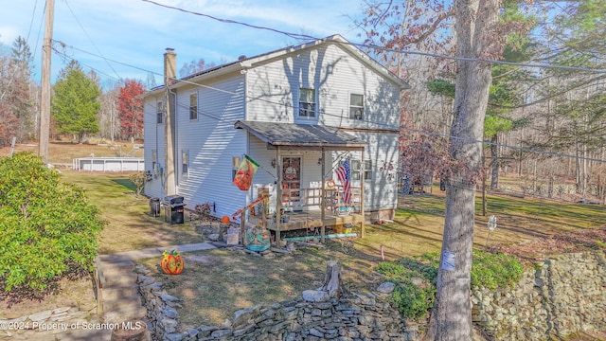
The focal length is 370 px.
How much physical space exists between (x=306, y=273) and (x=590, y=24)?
11.4 m

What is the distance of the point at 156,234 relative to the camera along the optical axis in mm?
13430

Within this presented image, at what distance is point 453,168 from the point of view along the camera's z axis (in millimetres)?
8492

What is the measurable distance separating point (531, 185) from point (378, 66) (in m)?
26.1

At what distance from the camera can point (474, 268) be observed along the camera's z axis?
37.2 ft

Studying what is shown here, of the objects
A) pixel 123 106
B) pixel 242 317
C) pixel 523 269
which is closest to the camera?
pixel 242 317

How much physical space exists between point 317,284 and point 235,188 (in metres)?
6.11

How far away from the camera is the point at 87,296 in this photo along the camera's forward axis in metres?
8.39

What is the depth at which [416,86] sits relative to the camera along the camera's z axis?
37312 mm

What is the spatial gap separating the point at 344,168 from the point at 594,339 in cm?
993

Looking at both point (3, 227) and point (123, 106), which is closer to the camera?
point (3, 227)

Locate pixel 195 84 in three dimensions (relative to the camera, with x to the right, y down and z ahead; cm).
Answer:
(-449, -358, 1530)

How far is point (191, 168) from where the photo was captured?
17391mm

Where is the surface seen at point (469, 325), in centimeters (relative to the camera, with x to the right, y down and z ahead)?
(418, 389, 922)

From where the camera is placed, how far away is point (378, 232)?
608 inches

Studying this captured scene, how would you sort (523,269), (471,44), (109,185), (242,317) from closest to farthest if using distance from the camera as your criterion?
(242,317) → (471,44) → (523,269) → (109,185)

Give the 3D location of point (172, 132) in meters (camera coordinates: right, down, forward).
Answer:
(-6.55, -1.93, 18.44)

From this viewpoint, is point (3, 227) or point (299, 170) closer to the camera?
point (3, 227)

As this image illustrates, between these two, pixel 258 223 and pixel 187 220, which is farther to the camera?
pixel 187 220

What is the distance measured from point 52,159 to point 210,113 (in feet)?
108

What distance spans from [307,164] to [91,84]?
42.7m

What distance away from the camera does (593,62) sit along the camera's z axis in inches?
539

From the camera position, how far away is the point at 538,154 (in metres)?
16.9
